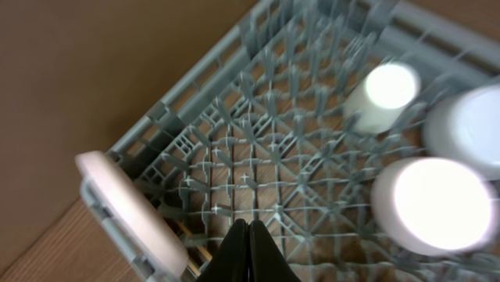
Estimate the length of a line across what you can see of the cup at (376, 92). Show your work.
True size ≈ 6.1 cm
Edge pixels: (362, 80), (401, 113)
Size in pixels = sqrt((401 - 362)^2 + (113 - 80)^2) = 51 px
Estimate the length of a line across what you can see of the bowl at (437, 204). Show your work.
True size ≈ 10.6 cm
Edge pixels: (433, 156), (437, 255)
Size in pixels = sqrt((437 - 433)^2 + (255 - 156)^2) = 99 px
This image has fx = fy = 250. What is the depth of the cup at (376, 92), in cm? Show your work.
Depth = focal length * true size / size in pixels = 250 * 6.1 / 51 = 29.9 cm
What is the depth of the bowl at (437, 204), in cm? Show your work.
Depth = focal length * true size / size in pixels = 250 * 10.6 / 99 = 26.8 cm
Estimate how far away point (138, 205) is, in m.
0.243
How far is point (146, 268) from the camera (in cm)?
31.0
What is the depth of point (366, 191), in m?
0.358
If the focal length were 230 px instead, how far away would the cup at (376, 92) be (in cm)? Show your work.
Depth = focal length * true size / size in pixels = 230 * 6.1 / 51 = 27.5 cm
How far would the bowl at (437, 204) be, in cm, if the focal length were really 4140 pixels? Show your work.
Depth = focal length * true size / size in pixels = 4140 * 10.6 / 99 = 443.3 cm
